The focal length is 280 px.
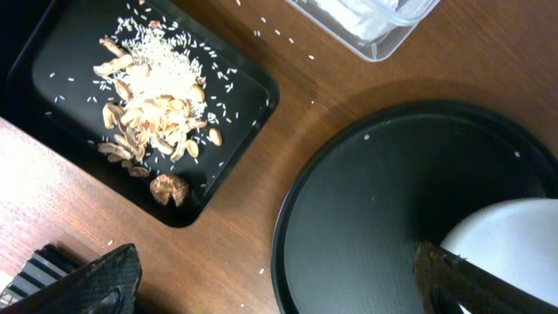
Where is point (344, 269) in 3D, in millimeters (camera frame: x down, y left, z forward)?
(135, -79, 345)

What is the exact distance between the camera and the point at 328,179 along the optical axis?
0.33m

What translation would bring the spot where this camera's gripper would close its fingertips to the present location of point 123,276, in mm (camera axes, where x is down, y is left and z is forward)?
(2, 46, -11)

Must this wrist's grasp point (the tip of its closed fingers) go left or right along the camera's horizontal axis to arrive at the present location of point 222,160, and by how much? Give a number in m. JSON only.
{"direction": "left", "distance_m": 0.064}

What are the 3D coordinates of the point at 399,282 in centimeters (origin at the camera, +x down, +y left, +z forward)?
(15.3, -14.9, 34.9)

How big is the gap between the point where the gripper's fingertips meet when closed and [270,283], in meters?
0.28

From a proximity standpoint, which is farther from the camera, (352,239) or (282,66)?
(352,239)

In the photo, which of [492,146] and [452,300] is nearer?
[452,300]

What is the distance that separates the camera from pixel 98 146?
0.32m

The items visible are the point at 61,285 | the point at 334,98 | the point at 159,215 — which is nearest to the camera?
the point at 61,285

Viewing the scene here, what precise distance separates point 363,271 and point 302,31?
29.1 cm

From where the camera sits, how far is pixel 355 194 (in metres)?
0.33

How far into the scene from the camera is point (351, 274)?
1.135ft

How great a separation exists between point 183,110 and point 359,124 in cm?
19.6

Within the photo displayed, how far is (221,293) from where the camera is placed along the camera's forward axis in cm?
34.5

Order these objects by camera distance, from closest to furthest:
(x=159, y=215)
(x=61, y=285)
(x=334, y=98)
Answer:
1. (x=61, y=285)
2. (x=159, y=215)
3. (x=334, y=98)

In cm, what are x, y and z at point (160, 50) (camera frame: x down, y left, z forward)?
(-11.8, 13.0, 30.7)

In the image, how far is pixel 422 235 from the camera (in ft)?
1.12

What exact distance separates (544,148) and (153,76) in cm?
44.7

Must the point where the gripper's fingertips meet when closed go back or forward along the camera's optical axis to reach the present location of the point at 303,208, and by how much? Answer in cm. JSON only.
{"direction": "forward", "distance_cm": 23.8}

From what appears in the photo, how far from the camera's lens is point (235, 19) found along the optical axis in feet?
1.01

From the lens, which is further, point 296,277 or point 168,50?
point 296,277

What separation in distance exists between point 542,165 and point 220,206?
1.243ft

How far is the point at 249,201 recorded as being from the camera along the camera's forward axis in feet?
1.09

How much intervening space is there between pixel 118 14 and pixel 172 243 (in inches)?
10.37

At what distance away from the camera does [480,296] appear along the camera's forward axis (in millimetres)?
65

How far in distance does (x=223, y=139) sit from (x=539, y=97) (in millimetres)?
373
